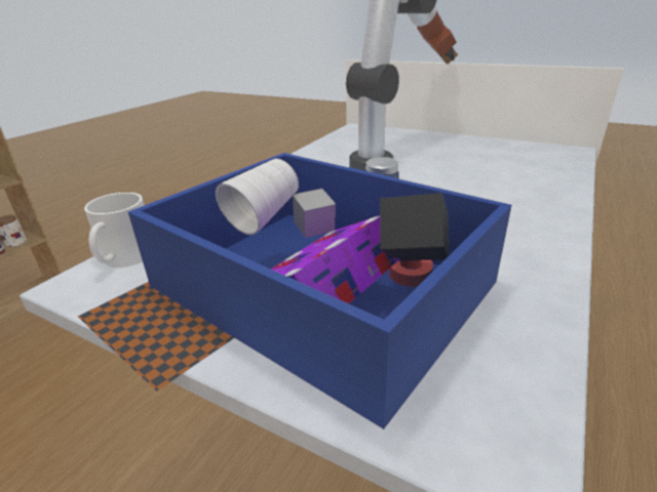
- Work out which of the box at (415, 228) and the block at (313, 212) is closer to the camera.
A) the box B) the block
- A
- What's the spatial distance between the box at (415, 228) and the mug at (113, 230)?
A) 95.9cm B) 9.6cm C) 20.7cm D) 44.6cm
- D
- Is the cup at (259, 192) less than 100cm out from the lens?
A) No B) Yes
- B
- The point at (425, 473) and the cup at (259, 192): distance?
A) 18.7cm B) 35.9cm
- B
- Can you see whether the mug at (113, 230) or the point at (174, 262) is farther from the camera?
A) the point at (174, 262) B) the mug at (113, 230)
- B
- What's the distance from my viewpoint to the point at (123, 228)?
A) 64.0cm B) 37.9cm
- A
